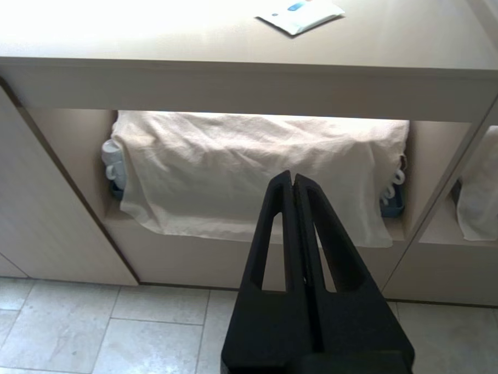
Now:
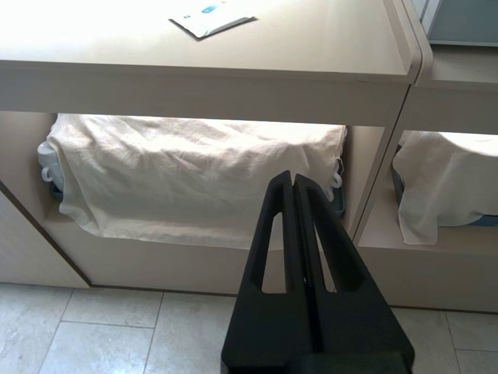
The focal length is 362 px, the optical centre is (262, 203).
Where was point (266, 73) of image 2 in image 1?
[366, 69]
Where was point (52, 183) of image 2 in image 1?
[113, 181]
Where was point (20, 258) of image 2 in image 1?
[75, 255]
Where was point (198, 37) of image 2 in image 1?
[291, 34]
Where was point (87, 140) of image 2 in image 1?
[150, 138]
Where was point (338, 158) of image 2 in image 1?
[402, 155]
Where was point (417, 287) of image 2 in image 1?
[469, 284]
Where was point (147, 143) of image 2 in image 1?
[211, 141]
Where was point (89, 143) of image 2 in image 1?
[153, 141]
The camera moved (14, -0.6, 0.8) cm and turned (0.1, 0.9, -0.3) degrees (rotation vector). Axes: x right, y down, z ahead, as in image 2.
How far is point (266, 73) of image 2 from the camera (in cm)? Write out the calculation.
In image 1: (366, 69)
Lens distortion: small
With the camera's turn undone = (366, 69) rotated by (-0.1, -0.9, 0.3) degrees = (361, 71)
Shift in x = 361 - 266 = 95 px
Pixels from centre = 361 - 262 = 99 px
Depth = (focal length * move right - pixels from centre * move ahead) / shift = (362 * 14 - 99 * 0.8) / 95 = (5068 - 79.2) / 95 = 4988.8 / 95 = 52.5 cm
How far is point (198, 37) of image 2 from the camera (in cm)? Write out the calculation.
In image 1: (291, 34)
Lens distortion: small
With the camera's turn undone = (291, 34) rotated by (-0.1, -0.9, 0.3) degrees = (286, 35)
Shift in x = 286 - 198 = 88 px
Pixels from centre = 286 - 262 = 24 px
Depth = (focal length * move right - pixels from centre * move ahead) / shift = (362 * 14 - 24 * 0.8) / 88 = (5068 - 19.2) / 88 = 5048.8 / 88 = 57.4 cm
